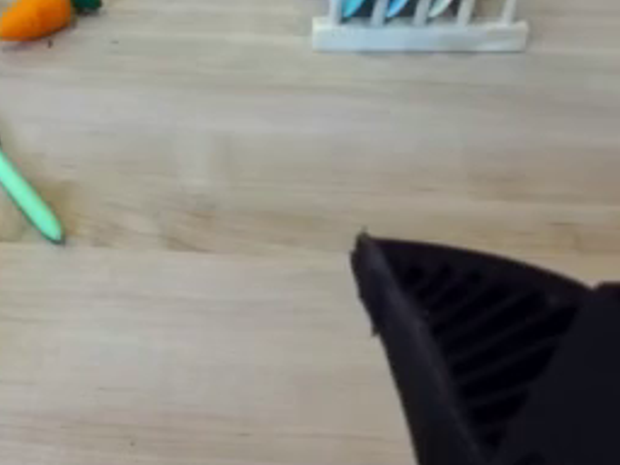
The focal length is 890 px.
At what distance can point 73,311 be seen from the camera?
0.37 meters

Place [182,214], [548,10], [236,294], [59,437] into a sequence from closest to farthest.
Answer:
[59,437] → [236,294] → [182,214] → [548,10]

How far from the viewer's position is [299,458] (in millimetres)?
338

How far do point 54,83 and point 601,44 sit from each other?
0.33 metres

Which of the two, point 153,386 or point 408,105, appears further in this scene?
point 408,105

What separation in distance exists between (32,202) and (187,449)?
0.14 metres

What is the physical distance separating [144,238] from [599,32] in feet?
1.10

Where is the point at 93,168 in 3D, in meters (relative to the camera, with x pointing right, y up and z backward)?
(-0.110, 0.032, -0.440)

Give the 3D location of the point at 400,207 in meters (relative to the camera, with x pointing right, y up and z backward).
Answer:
(0.042, 0.013, -0.445)

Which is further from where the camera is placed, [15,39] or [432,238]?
[15,39]

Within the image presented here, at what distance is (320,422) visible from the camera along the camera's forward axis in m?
0.35

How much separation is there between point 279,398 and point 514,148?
209mm

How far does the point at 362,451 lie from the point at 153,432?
78mm

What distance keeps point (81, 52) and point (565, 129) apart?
10.89 inches

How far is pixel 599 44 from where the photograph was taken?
0.57 metres

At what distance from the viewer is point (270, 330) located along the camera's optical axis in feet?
1.24

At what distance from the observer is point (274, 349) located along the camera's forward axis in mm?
372

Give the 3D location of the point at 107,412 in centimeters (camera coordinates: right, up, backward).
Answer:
(-7.8, -7.0, -34.0)

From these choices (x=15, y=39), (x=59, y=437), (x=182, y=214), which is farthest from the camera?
(x=15, y=39)

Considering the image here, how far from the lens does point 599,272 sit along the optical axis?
42.9 cm

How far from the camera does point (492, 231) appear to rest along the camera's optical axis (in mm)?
441

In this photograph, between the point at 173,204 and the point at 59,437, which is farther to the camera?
the point at 173,204

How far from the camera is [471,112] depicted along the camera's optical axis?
51.0cm
